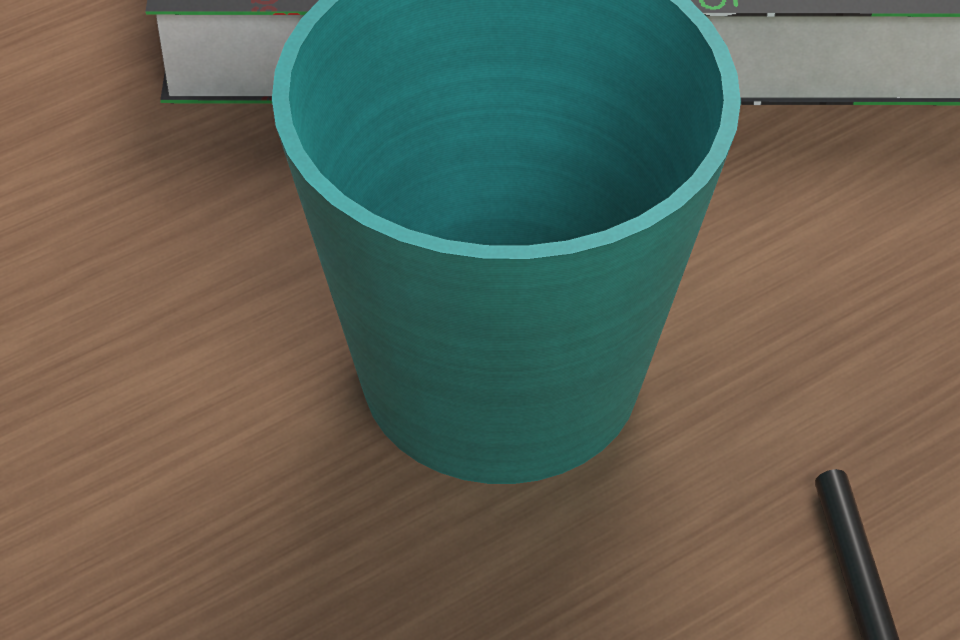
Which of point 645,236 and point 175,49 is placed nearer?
point 645,236

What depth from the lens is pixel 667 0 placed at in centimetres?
36.3

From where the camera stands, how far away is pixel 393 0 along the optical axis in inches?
14.66

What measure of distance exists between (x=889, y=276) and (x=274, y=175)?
0.14 metres

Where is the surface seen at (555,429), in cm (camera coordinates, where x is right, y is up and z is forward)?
(1.5, -2.1, 37.4)

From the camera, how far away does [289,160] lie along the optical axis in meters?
0.34

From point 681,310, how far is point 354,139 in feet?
0.28

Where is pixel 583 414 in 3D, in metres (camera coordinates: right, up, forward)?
(0.020, -0.018, 0.374)

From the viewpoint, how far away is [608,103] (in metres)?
0.39

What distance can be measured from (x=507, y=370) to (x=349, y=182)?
57 mm

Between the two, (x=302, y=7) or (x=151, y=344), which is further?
(x=302, y=7)

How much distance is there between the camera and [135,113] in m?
0.46

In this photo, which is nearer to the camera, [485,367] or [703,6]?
[485,367]

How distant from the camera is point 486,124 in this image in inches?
15.70

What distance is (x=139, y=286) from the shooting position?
424 millimetres

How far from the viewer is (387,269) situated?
1.094 feet

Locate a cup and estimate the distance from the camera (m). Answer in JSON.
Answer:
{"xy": [504, 170], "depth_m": 0.407}

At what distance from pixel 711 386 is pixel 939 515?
0.05m
